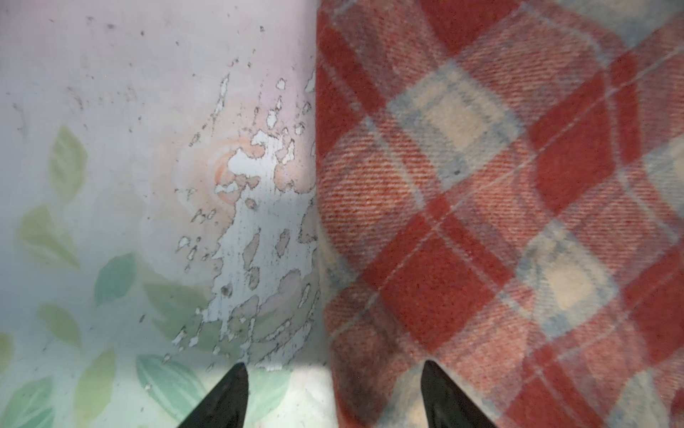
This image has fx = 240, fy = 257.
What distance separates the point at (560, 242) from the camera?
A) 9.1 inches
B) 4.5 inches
B

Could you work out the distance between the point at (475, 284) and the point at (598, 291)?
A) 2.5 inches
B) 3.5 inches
A

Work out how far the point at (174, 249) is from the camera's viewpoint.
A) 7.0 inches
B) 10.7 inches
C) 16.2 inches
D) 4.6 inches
D

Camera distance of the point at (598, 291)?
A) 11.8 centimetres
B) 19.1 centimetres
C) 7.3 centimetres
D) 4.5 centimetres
A

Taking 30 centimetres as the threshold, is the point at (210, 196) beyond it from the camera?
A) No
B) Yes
A

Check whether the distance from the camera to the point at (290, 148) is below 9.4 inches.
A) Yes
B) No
A

